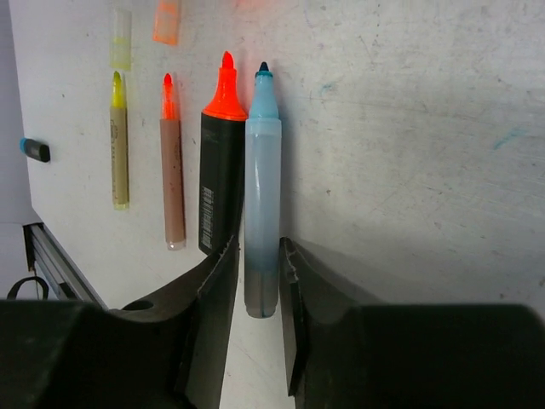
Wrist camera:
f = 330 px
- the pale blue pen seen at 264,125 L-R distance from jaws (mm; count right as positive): 3
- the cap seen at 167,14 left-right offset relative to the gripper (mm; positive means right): -53
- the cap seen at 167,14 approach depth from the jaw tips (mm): 119
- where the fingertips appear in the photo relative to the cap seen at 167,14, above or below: below
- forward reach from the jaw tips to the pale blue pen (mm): 26
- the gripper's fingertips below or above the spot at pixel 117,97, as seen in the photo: below
